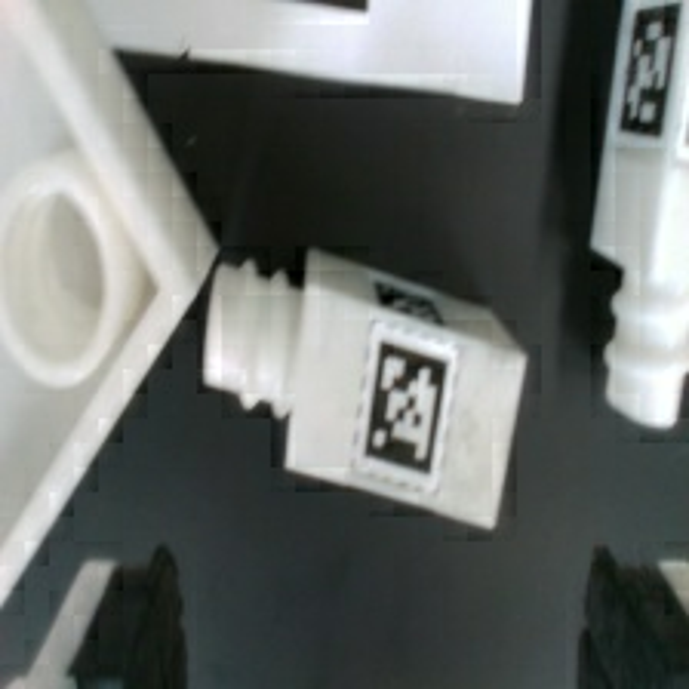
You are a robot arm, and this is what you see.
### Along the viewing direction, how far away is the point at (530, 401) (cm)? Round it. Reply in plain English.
Roughly 17 centimetres from the viewpoint.

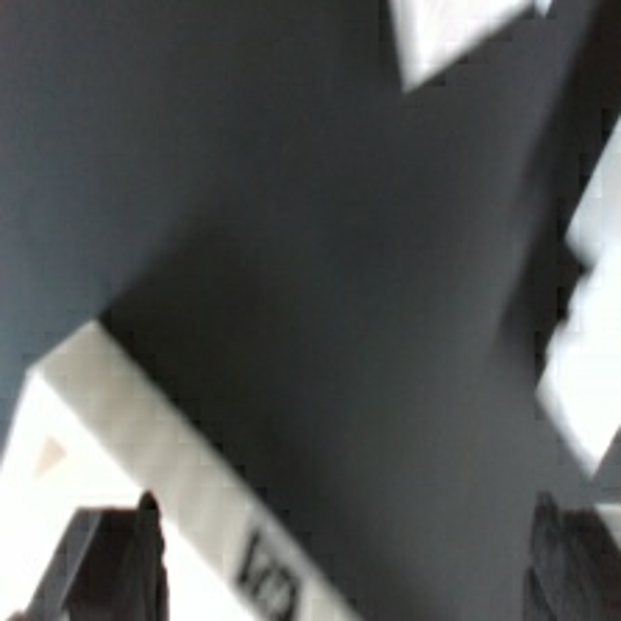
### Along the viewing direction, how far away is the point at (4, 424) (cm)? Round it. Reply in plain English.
Roughly 17 centimetres from the viewpoint.

